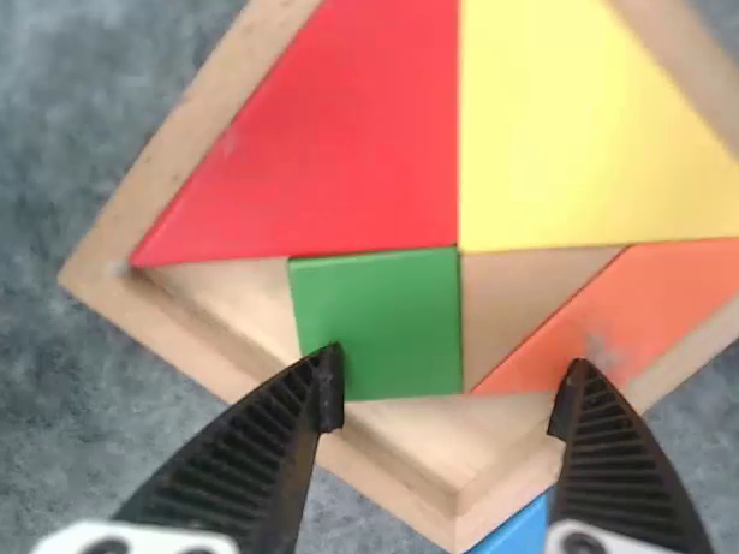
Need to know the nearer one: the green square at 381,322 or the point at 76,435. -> I'd say the green square at 381,322.
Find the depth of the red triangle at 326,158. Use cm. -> Roughly 11.2 centimetres from the viewpoint.
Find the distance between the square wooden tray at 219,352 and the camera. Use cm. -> 12.8 centimetres from the camera.
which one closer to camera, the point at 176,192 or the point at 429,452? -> The point at 176,192 is closest.
